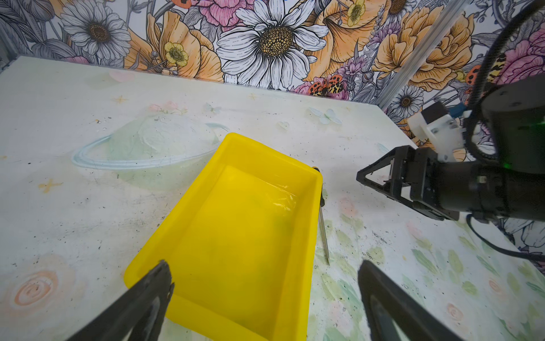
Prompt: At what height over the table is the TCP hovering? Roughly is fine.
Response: 0.19 m

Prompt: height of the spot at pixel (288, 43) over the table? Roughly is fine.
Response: 0.13 m

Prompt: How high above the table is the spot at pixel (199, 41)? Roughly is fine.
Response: 0.08 m

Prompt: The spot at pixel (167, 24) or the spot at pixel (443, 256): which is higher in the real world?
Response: The spot at pixel (167, 24)

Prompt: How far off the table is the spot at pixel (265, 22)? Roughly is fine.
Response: 0.16 m

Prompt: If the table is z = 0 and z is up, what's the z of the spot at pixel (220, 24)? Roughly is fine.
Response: 0.13 m

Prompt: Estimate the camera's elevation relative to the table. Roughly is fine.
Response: 0.29 m

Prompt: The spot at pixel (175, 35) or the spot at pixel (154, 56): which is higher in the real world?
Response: The spot at pixel (175, 35)

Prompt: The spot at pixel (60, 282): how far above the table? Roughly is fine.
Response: 0.00 m

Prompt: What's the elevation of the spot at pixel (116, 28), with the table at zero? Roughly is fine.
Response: 0.07 m

